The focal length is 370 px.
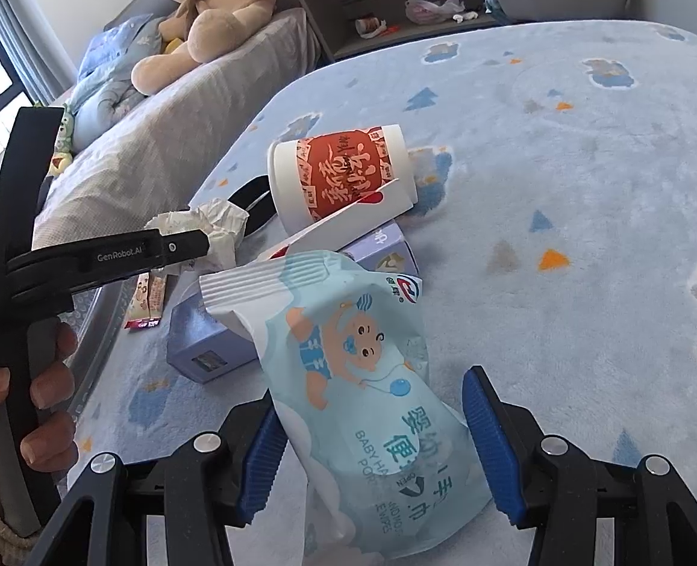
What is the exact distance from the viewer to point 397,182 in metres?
0.177

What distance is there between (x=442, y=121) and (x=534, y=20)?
2.261ft

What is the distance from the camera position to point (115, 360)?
272mm

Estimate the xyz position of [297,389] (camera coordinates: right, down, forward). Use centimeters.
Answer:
(-1.4, 2.9, 9.6)

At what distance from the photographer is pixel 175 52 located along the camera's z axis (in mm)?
1180

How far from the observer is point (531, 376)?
0.455 ft

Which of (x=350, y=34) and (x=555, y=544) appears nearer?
(x=555, y=544)

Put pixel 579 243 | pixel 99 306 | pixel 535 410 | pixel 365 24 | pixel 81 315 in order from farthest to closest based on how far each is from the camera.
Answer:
pixel 365 24 > pixel 81 315 > pixel 99 306 > pixel 579 243 > pixel 535 410

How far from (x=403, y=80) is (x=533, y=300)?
1.095 feet

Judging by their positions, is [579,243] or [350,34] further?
[350,34]

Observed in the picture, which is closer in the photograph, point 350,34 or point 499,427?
point 499,427

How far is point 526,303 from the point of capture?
160 mm

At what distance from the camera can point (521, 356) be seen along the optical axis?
14.6 cm

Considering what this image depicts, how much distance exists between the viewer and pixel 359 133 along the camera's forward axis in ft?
0.684

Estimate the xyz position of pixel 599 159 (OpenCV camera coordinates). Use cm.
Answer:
(16.5, -8.3, 19.4)

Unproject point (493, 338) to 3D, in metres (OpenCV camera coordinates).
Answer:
(0.065, 0.026, 0.157)

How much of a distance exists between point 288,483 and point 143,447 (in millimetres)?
120

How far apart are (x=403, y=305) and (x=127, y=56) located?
1.950 m

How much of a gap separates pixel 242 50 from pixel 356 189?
115.7 cm

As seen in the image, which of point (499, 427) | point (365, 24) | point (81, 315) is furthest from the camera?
point (365, 24)

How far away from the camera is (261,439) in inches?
3.31

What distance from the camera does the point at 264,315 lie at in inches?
4.13

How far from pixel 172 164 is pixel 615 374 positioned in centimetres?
93.5
